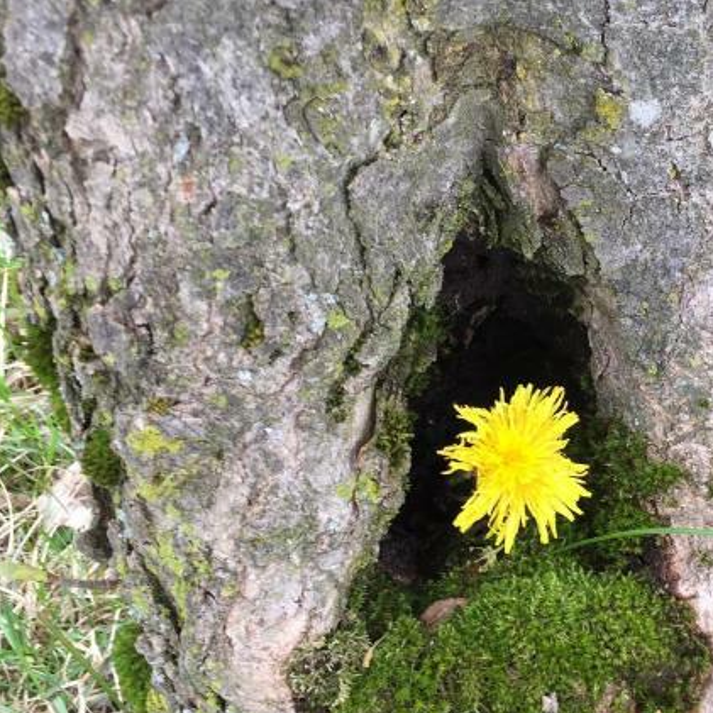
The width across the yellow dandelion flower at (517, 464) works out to 3.7 cm.
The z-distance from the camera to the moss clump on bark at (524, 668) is 35.5 cm.
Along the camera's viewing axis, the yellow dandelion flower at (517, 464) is 35.2 cm out.
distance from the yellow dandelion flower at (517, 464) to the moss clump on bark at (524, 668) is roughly 4.6 cm
